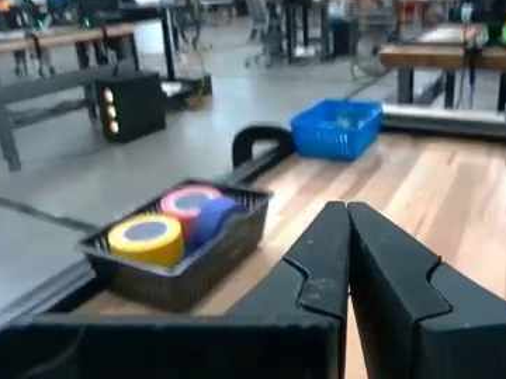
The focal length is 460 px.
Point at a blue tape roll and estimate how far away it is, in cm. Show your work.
Pixel: (219, 209)
Edge pixels: (192, 235), (232, 201)
Apparent size = sqrt((232 - 192)**2 + (235 - 201)**2) = 52 px
Real size ~ 4.7 cm
Depth = focal length * real size / apparent size = 460 * 4.7 / 52 = 41.6 cm
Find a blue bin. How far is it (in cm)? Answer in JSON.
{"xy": [335, 128], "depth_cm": 65.9}
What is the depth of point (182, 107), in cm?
452.7
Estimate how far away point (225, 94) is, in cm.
490.1
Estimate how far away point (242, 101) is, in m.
4.639
